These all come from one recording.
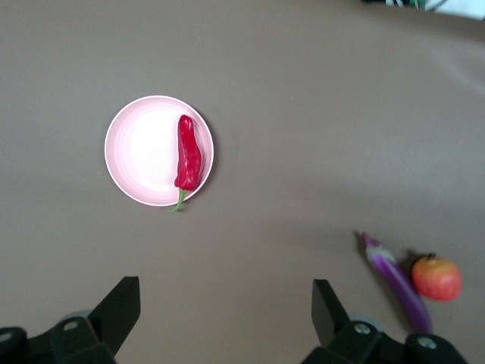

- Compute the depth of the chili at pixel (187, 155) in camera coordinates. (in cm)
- 51.2 centimetres
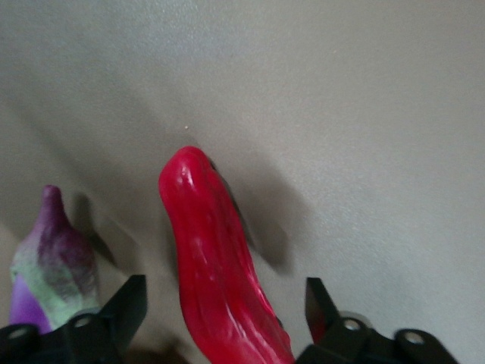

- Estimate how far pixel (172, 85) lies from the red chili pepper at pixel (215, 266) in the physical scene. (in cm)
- 8.7 centimetres
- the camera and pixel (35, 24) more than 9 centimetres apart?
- yes
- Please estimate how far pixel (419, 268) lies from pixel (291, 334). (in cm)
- 8.5 centimetres
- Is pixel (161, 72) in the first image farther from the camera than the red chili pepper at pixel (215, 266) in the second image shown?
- yes
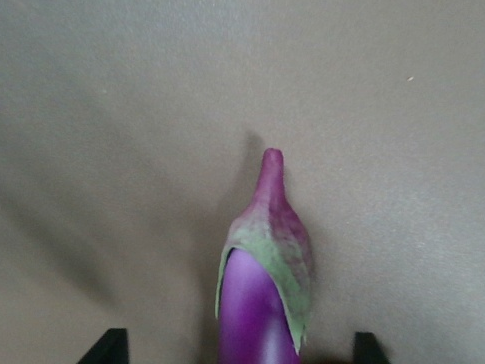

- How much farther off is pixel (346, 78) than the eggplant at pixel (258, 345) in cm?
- 2.1 centimetres
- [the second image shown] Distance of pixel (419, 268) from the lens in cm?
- 17.0 centimetres
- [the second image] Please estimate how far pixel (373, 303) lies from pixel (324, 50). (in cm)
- 14.4 centimetres
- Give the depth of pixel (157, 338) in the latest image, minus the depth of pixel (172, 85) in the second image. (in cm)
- 3.7 centimetres
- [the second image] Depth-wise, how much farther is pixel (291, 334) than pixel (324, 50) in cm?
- 3.6 centimetres
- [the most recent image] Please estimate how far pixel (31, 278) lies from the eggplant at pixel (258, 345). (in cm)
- 10.7 centimetres
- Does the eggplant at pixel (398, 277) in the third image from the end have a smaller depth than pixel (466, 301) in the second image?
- no
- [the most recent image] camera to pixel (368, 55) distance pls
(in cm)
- 15.9 centimetres
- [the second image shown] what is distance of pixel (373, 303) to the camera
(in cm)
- 17.4 centimetres
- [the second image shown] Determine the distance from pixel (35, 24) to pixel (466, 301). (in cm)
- 27.4 centimetres
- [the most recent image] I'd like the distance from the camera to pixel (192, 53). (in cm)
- 16.1 centimetres
